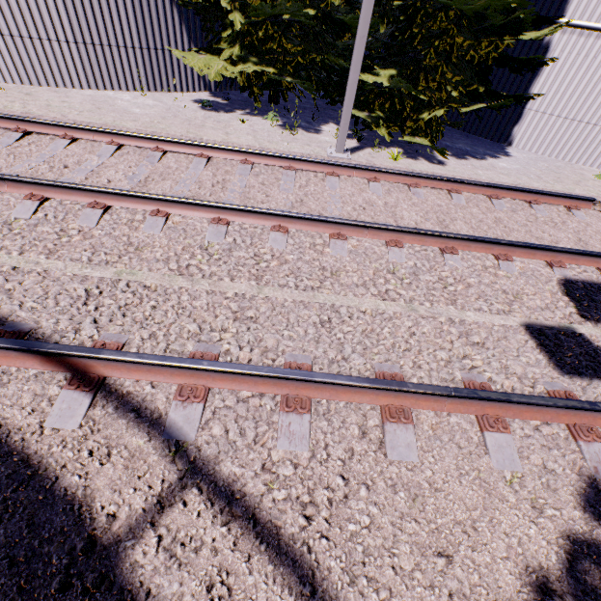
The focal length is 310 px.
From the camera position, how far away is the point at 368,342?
2.96 meters

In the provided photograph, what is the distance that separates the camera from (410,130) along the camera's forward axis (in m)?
7.97

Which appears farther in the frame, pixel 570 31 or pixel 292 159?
pixel 570 31

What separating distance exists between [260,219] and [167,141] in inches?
113

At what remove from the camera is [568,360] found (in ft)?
10.2

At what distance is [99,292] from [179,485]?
2.10 metres

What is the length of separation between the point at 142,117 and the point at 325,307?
7.11m

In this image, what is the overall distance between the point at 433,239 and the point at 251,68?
6428mm

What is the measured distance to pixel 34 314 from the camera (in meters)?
2.72

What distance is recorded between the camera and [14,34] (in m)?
7.34

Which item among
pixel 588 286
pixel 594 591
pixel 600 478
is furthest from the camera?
pixel 588 286

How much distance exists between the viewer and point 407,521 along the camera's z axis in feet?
6.29

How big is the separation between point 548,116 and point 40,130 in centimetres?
1214

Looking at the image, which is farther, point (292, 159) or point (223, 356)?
point (292, 159)

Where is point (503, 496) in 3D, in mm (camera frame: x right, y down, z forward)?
(1382, 1334, 2086)

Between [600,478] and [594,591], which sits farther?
[600,478]

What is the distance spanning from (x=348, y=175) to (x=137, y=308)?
437 centimetres

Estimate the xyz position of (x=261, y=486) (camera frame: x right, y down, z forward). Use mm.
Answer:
(-245, 1188, 1962)

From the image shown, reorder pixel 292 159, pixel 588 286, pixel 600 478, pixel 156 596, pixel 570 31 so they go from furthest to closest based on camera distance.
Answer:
1. pixel 570 31
2. pixel 292 159
3. pixel 588 286
4. pixel 600 478
5. pixel 156 596

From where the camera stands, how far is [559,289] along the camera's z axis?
403 centimetres

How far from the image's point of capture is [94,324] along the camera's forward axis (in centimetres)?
271

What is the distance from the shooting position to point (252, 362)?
8.51 ft

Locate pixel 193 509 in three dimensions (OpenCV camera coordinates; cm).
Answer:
(-64, 125, 183)
